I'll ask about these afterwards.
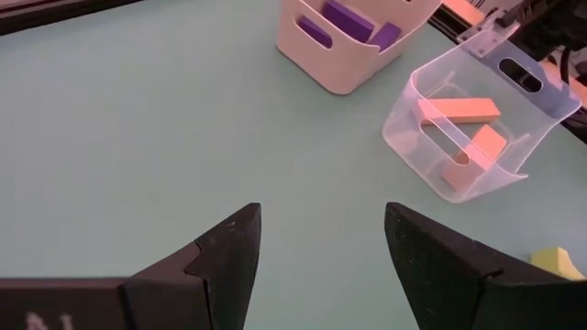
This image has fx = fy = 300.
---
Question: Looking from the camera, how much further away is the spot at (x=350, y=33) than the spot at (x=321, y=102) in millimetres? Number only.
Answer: 60

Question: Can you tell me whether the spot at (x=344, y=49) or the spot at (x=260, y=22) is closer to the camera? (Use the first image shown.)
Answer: spot at (x=344, y=49)

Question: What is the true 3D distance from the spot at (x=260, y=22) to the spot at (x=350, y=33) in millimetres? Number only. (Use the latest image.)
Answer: 123

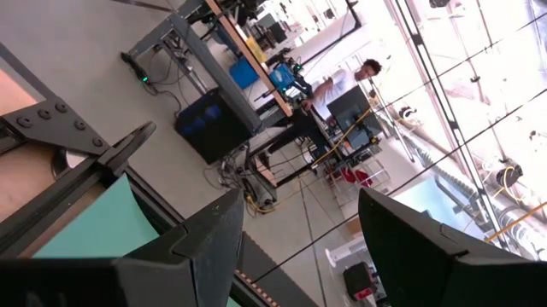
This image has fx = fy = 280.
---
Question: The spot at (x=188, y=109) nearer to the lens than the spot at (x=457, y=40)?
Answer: Yes

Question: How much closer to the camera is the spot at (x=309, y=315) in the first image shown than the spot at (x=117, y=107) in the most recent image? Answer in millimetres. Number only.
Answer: 1513

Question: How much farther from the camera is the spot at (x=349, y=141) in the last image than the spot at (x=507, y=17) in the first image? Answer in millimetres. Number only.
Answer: 2338

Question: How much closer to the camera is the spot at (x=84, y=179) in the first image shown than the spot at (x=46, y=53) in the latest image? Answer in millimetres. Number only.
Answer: 1234

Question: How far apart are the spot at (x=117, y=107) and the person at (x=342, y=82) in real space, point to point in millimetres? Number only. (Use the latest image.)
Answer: 2005

